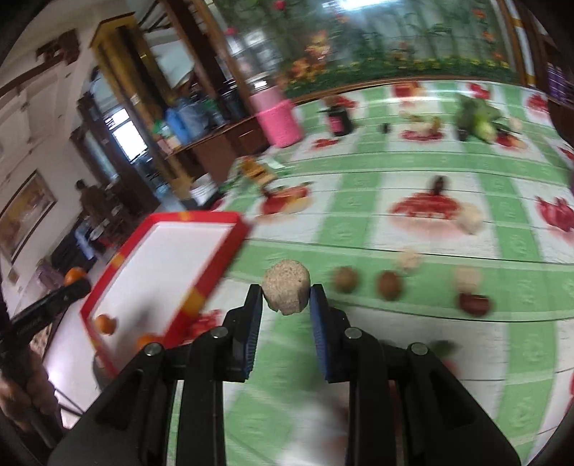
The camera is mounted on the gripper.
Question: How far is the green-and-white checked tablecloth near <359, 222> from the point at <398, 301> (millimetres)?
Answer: 101

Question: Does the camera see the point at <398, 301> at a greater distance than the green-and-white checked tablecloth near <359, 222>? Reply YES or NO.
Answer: NO

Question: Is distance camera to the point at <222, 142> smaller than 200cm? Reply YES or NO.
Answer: YES

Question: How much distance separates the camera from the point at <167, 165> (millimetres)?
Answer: 1965

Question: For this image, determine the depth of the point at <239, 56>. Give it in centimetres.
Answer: 110.1

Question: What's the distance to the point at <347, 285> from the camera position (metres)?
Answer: 0.165

